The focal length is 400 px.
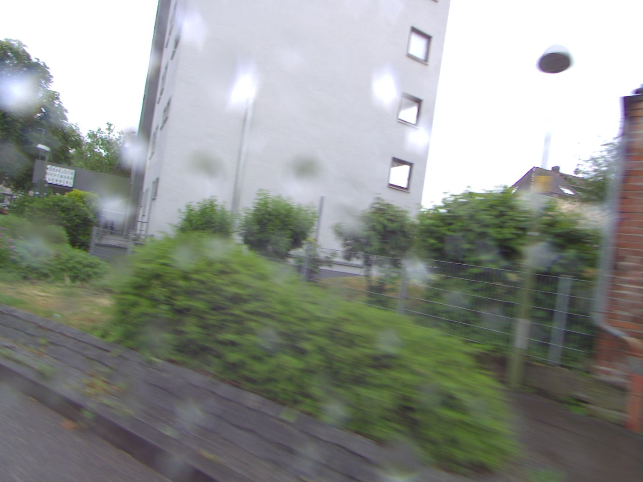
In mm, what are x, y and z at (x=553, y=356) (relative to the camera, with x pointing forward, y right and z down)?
(4905, 2878, 1376)

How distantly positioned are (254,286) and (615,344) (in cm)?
400

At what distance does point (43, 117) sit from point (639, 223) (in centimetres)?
4625

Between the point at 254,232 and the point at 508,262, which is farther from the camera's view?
the point at 254,232

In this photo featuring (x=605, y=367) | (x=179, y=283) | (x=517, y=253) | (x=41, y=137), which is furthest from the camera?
(x=41, y=137)

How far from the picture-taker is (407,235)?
765 cm

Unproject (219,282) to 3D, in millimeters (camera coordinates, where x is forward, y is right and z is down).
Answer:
(3599, -932, 365)

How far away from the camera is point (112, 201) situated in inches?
1134

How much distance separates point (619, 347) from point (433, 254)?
2.94 meters

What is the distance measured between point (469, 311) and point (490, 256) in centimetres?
82

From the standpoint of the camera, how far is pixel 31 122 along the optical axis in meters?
38.3

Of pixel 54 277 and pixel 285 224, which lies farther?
pixel 285 224

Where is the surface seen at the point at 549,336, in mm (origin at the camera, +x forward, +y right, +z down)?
(5170, 2976, 1201)

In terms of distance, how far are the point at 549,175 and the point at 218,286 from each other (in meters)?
4.08

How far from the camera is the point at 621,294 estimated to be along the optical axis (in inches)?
173

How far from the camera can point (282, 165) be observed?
48.2 feet

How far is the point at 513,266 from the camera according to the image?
5913mm

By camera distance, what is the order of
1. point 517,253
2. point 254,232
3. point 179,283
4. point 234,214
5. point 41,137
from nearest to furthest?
point 179,283 → point 517,253 → point 254,232 → point 234,214 → point 41,137

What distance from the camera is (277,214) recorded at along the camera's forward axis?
9612 millimetres

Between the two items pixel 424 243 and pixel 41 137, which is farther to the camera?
pixel 41 137

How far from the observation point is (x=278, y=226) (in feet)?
31.1

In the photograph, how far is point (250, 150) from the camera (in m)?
14.1

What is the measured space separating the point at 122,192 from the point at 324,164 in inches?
707
